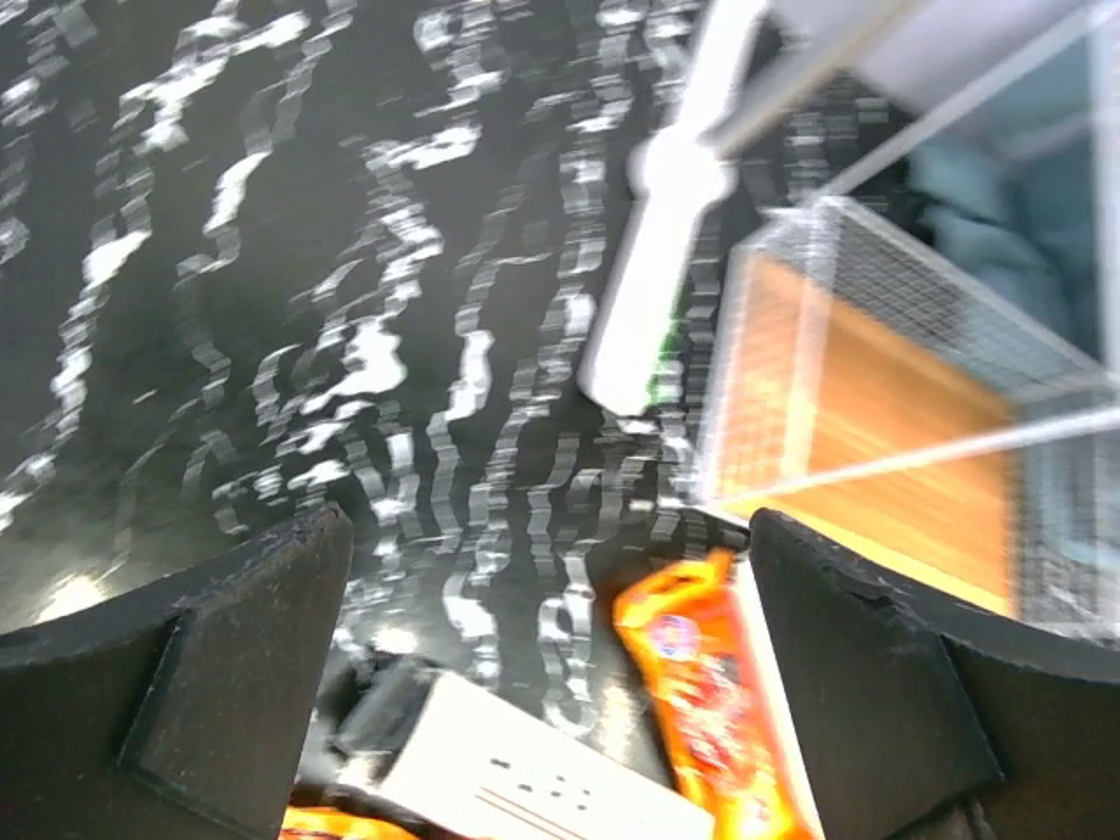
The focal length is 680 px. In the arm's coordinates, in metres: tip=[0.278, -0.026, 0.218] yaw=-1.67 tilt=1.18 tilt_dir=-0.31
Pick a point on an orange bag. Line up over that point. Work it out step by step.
Orange bag: at (678, 622)
Where the gripper would land: (364, 564)
Offset right in the image ≈ 0.167 m
Offset up in the image ≈ -0.027 m
Image right, in the arm's axes = (cos(yaw), sin(yaw)) = (cos(-1.67), sin(-1.67)) = (-0.099, -0.995)
Image up, in the arm's axes = (-sin(yaw), cos(yaw)) = (0.995, -0.099)
Move = offset right × image right + offset up × image up = 0.167 × (-0.099, -0.995) + (-0.027) × (0.995, -0.099) = (-0.043, -0.163) m
Goal = tip + move = (0.278, -0.026) + (-0.043, -0.163) = (0.235, -0.189) m
Length of the move = √((-0.043)² + (-0.163)²) = 0.169 m
Lined up before moving (within 0.02 m)? 0.169 ≥ 0.02, so no
